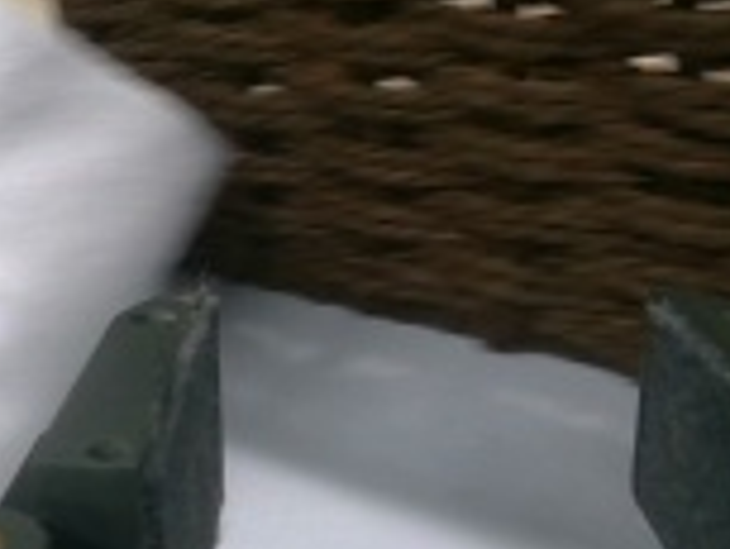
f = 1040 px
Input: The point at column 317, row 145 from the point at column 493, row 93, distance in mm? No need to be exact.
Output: 36 mm.
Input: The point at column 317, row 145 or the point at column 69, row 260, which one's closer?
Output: The point at column 69, row 260.
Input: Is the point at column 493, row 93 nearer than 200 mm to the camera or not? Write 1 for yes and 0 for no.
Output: 1
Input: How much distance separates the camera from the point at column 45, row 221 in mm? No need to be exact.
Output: 154 mm.
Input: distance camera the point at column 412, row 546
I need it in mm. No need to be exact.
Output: 158 mm.
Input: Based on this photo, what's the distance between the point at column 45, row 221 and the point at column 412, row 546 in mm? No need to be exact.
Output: 74 mm.
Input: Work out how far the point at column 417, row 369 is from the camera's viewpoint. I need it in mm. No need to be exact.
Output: 188 mm.
